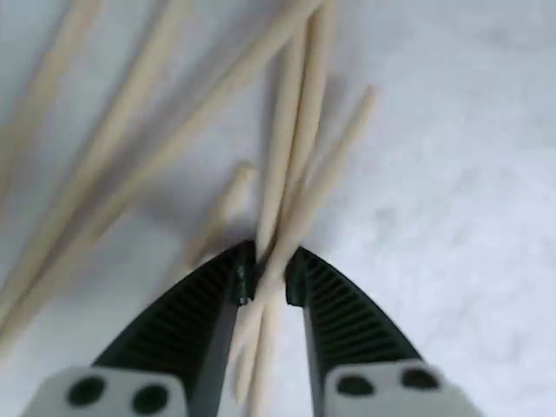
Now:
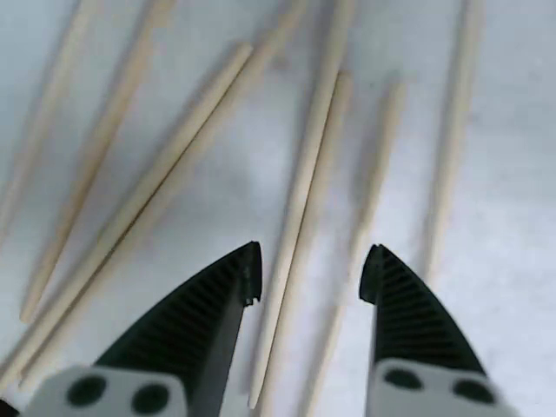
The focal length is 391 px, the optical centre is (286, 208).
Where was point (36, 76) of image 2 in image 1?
out of view
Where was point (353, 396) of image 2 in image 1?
hidden
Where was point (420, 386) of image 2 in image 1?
on the gripper
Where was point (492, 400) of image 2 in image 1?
on the gripper
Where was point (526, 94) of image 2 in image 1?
out of view
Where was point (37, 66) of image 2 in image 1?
out of view
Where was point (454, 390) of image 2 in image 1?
on the gripper
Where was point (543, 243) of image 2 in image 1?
out of view
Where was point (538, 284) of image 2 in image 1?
out of view
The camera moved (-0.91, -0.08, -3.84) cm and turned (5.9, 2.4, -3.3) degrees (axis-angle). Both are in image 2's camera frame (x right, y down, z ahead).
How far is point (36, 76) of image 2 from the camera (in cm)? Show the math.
Same point in image 1: out of view, so can't triangulate
Estimated depth ≈ 12.0 cm
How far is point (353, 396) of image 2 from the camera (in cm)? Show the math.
Same point in image 1: hidden, so can't triangulate
Estimated depth ≈ 16.7 cm
